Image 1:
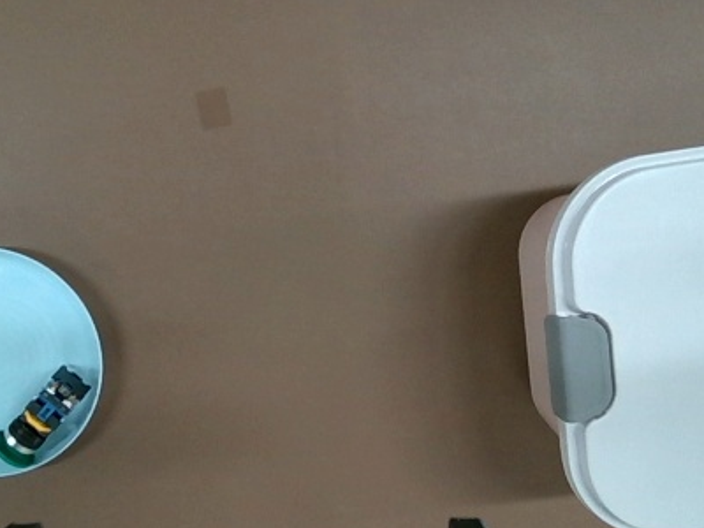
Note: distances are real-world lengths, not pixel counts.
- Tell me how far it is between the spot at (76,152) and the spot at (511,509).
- about 462 mm
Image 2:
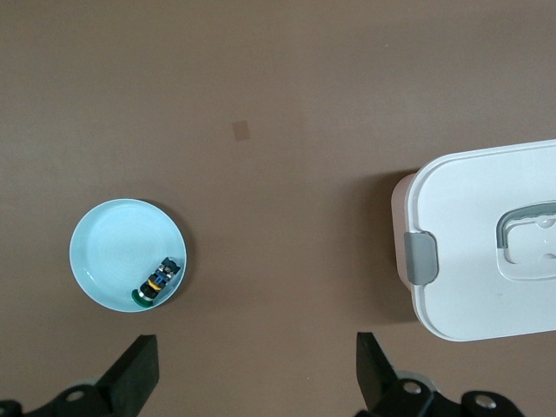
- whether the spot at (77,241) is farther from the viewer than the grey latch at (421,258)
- yes
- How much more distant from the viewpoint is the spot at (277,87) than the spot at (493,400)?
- about 437 mm
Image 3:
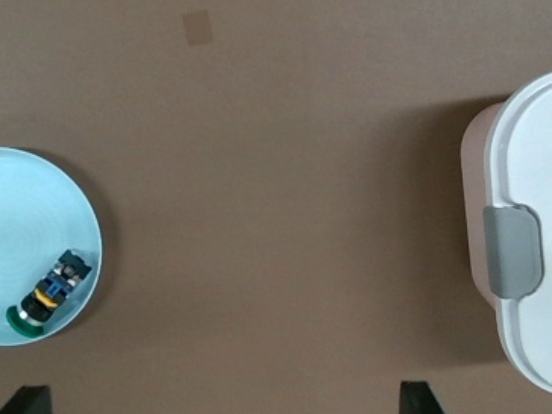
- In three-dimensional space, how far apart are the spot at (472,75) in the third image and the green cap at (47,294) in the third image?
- about 432 mm
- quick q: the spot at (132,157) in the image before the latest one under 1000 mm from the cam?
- yes
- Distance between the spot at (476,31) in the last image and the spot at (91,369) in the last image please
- about 484 mm
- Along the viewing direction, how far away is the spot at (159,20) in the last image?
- about 522 mm
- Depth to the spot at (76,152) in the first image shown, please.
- about 521 mm
